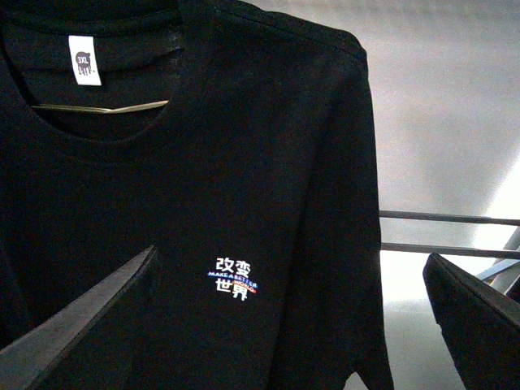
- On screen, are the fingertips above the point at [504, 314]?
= yes
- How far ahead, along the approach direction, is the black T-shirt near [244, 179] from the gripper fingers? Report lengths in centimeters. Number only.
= 16.1
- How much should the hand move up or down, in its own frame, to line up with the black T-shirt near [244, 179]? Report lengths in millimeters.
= down: 53
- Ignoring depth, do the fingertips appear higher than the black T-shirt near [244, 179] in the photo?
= no
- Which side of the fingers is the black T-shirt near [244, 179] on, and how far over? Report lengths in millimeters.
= left: 22
